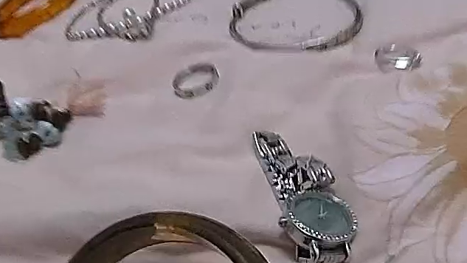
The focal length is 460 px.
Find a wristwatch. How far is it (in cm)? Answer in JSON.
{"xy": [318, 221], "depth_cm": 13.7}
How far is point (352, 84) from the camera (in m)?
0.18
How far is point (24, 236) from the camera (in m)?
0.15
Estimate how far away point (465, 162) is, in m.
0.14
